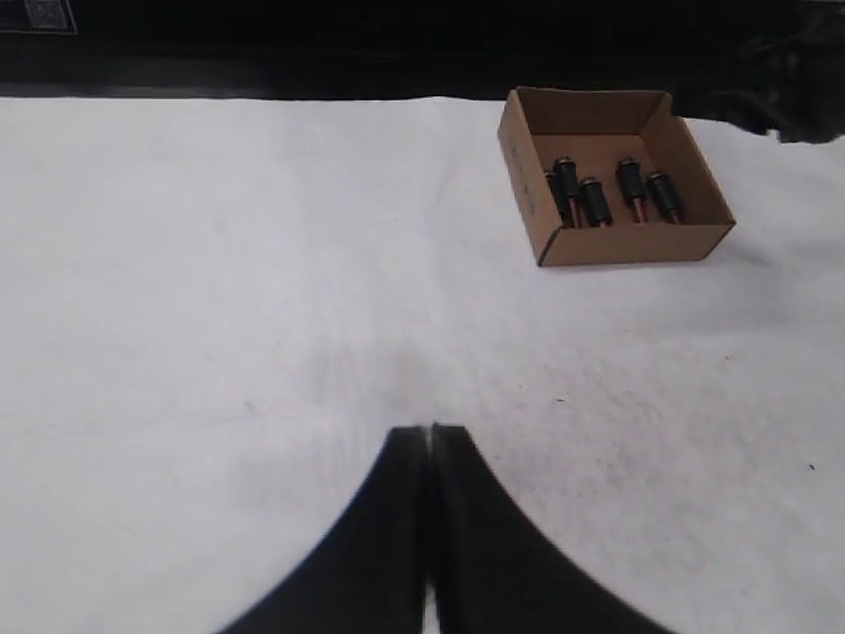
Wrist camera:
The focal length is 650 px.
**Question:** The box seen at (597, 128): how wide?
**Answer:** 16.0 cm

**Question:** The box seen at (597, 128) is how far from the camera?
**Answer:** 60.8 cm

